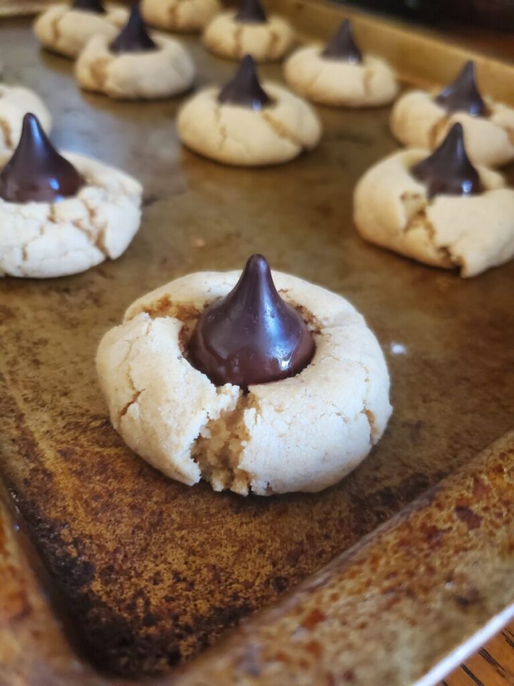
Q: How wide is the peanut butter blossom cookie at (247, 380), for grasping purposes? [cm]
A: 5.0 cm
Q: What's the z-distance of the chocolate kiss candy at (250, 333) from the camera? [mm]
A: 164 mm
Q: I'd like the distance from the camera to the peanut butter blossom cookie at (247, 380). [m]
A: 0.165 m
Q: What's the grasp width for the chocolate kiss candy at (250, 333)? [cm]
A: 1.8 cm
